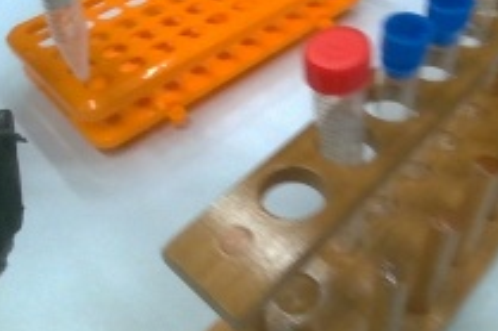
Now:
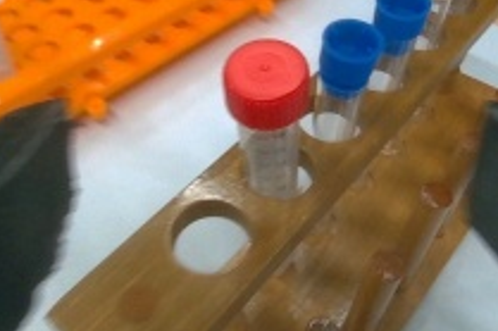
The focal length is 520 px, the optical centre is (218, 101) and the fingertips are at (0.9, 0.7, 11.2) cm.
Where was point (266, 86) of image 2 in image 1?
[338, 60]
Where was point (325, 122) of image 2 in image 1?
[386, 108]
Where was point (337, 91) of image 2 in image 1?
[394, 72]
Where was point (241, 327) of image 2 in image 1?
[316, 295]
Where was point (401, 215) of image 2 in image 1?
[457, 199]
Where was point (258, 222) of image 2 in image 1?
[332, 182]
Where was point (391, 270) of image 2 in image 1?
[450, 222]
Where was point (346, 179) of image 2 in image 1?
[406, 150]
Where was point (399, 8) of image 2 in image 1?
[446, 4]
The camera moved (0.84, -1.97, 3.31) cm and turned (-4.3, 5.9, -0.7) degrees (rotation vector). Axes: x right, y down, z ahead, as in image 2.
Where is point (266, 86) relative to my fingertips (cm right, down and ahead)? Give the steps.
In image 1: (338, 60)
Lens distortion: small
Corrected for the turn = (338, 60) rotated by (4.3, -5.9, 0.7) degrees = (284, 23)
Disparity in y = 23 - 86 = -63 px
Pixels from centre = 23 - 101 = -78 px
Depth = (focal length * move down - pixels from centre * move ahead) / disparity = (520 * (-1.97) - (-78) * 3.31) / (-63) = (-1024.4 - (-258.18)) / (-63) = -766.22 / (-63) = 12.2 cm
Right of the camera = (x - centre x) * depth / focal length = (266 - 218) * 12.2 / 520 = 1.1 cm
Down from the camera = (y - centre y) * depth / focal length = (86 - 101) * 12.2 / 520 = -0.4 cm
Offset = (right, down, depth) - fingertips = (1.1, -0.4, 12.2) - (0.9, 0.7, 11.2) = (0.2, -1.1, 1.0) cm
If I closed now, would that point be between the fingertips? maybe
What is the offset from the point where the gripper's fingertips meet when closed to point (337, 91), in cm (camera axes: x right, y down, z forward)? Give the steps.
In image 1: (394, 72)
Lens distortion: small
Corrected for the turn = (394, 72) rotated by (4.3, -5.9, 0.7) degrees = (338, 36)
Disparity in y = 36 - 91 = -55 px
Pixels from centre = 36 - 101 = -65 px
Depth = (focal length * move down - pixels from centre * move ahead) / disparity = (520 * (-1.97) - (-65) * 3.31) / (-55) = (-1024.4 - (-215.15)) / (-55) = -809.25 / (-55) = 14.7 cm
Right of the camera = (x - centre x) * depth / focal length = (337 - 218) * 14.7 / 520 = 3.4 cm
Down from the camera = (y - centre y) * depth / focal length = (91 - 101) * 14.7 / 520 = -0.3 cm
Offset = (right, down, depth) - fingertips = (3.4, -0.3, 14.7) - (0.9, 0.7, 11.2) = (2.5, -1.0, 3.5) cm
If I closed now, would that point be between the fingertips? no
